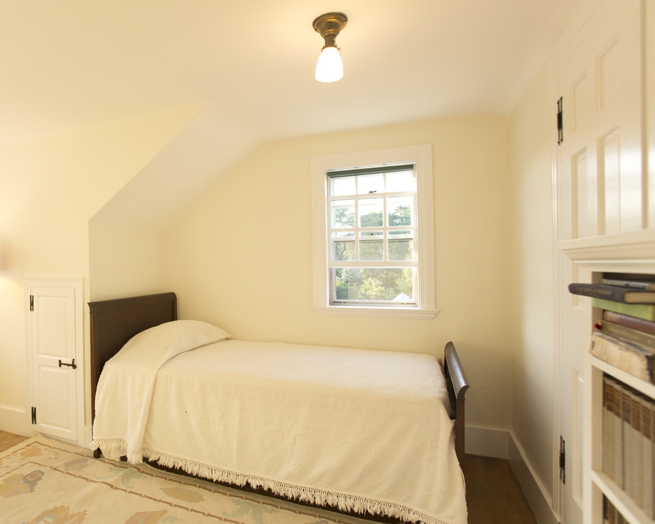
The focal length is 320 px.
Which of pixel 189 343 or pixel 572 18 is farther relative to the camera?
pixel 189 343

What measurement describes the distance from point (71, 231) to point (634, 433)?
3335 mm

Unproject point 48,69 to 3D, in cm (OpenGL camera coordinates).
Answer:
(-155, 107, -177)

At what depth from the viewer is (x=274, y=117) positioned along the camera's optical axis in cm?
247

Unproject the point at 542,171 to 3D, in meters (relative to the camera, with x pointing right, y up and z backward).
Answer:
(1.20, 0.50, -1.78)

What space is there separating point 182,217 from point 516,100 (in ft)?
9.80

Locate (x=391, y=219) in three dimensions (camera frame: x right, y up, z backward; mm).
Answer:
(556, 370, -2756)

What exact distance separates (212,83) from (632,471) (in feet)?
8.07

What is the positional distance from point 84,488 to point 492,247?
3247 mm

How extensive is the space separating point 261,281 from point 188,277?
80cm

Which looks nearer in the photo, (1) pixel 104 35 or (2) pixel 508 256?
(1) pixel 104 35

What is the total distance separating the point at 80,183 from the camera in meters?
2.54

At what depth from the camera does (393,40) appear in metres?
1.62

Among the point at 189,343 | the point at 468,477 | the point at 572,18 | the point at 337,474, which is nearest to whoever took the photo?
the point at 572,18

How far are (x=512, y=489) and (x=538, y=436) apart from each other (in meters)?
0.46

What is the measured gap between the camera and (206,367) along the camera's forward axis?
2.14 m

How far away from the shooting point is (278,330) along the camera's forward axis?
291 centimetres

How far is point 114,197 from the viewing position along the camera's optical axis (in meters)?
2.45

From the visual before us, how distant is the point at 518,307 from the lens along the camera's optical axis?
7.36 ft

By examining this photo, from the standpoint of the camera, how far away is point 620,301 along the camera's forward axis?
66 cm

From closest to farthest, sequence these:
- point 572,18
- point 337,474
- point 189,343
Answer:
1. point 572,18
2. point 337,474
3. point 189,343

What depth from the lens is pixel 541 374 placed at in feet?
6.01

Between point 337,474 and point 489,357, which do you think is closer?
point 337,474
